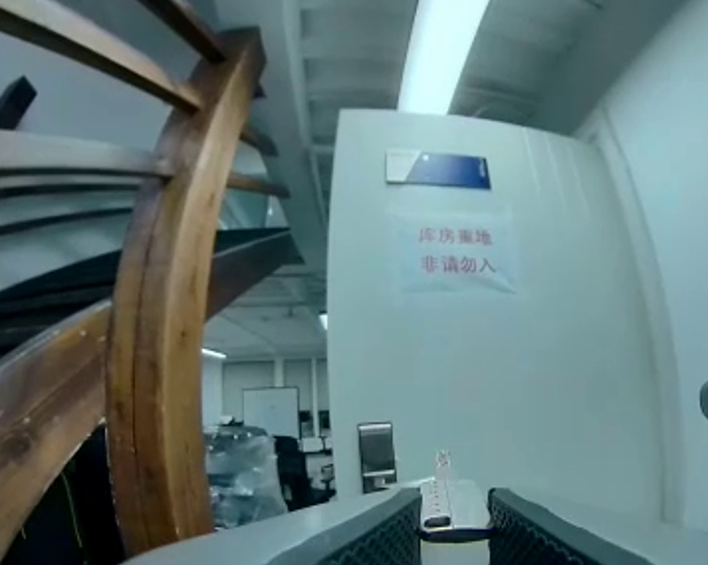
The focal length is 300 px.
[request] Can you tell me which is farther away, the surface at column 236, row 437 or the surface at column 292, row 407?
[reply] the surface at column 292, row 407
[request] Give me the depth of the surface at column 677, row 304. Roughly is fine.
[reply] about 48 centimeters
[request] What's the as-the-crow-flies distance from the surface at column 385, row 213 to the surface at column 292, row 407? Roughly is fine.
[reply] about 417 centimeters
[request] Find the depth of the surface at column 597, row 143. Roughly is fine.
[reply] about 80 centimeters
